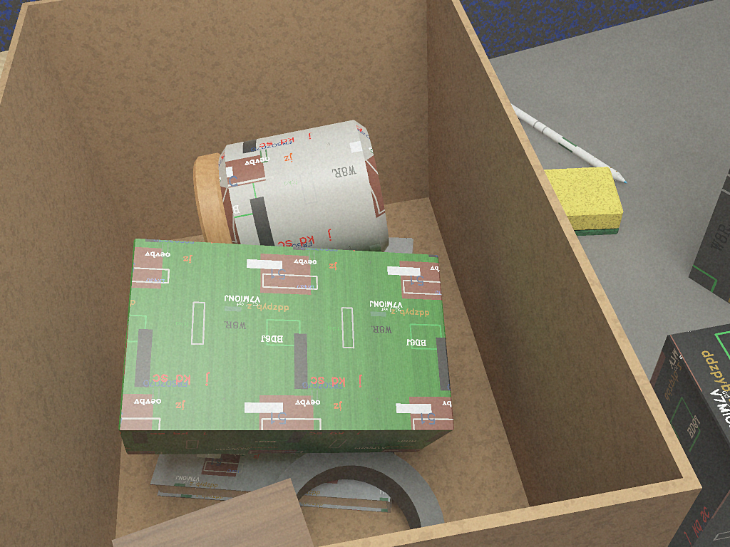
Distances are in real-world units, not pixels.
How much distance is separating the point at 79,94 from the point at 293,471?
29.7 cm

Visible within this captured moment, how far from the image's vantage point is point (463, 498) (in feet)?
1.504

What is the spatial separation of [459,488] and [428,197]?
26.5cm

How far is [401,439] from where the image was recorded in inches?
15.81

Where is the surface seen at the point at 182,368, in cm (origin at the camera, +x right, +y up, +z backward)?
(-8.9, -4.6, -36.4)

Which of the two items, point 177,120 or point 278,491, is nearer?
point 278,491

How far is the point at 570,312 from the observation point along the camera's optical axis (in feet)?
1.023

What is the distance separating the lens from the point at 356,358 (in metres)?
0.386

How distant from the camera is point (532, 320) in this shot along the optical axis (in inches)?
14.73

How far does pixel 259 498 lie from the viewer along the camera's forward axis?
35.2 cm

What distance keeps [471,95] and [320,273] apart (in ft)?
0.436

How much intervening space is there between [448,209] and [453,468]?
7.46 inches

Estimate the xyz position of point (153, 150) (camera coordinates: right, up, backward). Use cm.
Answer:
(-15.8, 9.2, -55.8)

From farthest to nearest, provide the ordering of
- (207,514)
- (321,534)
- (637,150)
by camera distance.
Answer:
1. (637,150)
2. (321,534)
3. (207,514)

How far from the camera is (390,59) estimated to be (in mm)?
533

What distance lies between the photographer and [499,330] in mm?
453

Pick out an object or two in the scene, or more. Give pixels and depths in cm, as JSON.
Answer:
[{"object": "box", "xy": [282, 350], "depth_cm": 37.9}]

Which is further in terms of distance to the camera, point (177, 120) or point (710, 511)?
point (177, 120)
